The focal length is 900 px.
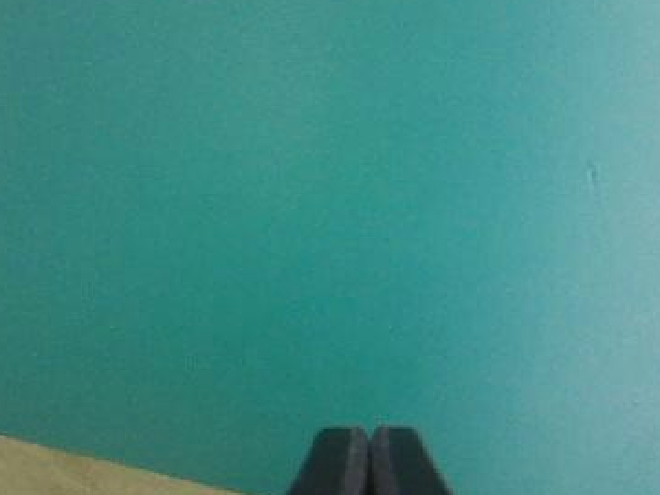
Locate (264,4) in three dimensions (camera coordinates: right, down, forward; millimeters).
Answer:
(-26, -97, 364)

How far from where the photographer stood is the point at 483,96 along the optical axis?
0.316m

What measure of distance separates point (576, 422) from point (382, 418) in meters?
0.064

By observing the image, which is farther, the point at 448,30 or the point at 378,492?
the point at 448,30

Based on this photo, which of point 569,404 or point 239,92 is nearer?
point 569,404

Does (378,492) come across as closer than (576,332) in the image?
Yes

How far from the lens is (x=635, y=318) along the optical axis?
0.272m

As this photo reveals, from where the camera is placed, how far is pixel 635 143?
287 mm

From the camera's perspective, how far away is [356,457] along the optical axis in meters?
0.107

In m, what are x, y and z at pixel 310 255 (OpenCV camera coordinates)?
(-0.007, 0.003, 0.329)

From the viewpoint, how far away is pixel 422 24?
33.6 cm

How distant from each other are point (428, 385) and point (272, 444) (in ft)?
0.192

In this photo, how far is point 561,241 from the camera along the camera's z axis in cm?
28.9

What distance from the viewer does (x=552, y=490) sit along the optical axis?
26.9 centimetres

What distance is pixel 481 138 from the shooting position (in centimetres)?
31.2

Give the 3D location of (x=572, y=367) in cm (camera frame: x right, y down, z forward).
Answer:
(7.5, 3.7, 27.6)

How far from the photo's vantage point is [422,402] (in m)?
0.295

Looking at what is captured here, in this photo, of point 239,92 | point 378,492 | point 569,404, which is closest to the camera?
point 378,492

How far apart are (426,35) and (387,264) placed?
87 mm

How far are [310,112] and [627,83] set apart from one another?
116mm

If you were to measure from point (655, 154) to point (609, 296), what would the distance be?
0.156 ft

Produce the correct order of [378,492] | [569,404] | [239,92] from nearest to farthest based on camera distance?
[378,492]
[569,404]
[239,92]

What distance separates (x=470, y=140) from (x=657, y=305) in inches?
3.38
